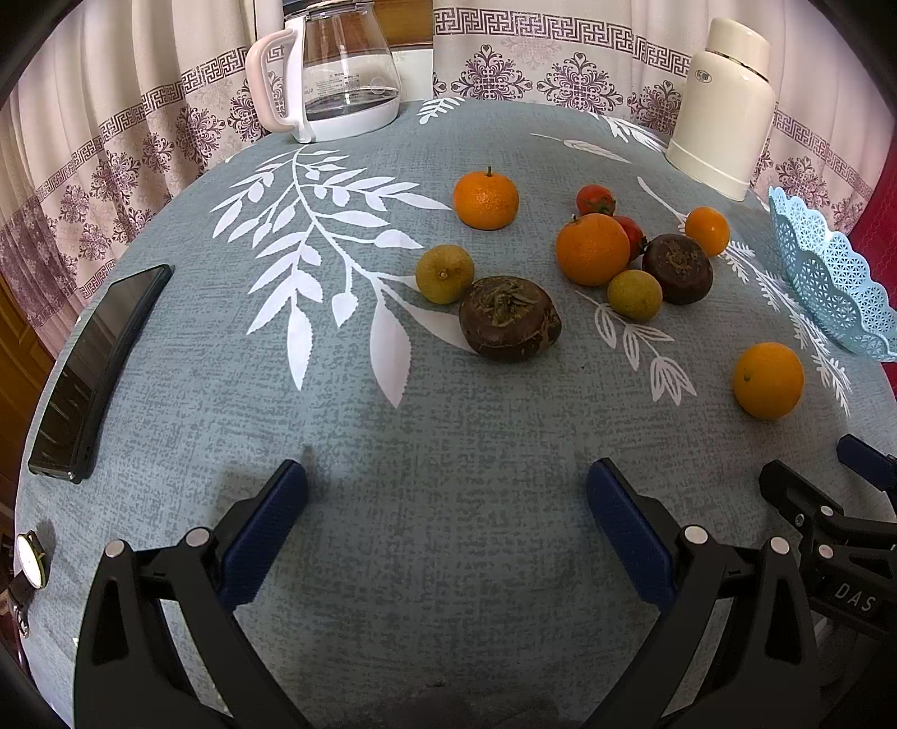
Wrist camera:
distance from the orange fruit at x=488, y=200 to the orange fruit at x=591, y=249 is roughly 3 in
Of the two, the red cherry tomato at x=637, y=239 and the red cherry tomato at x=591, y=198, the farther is the red cherry tomato at x=591, y=198.
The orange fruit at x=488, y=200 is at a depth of 7 in.
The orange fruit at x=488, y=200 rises 1 in from the work surface.
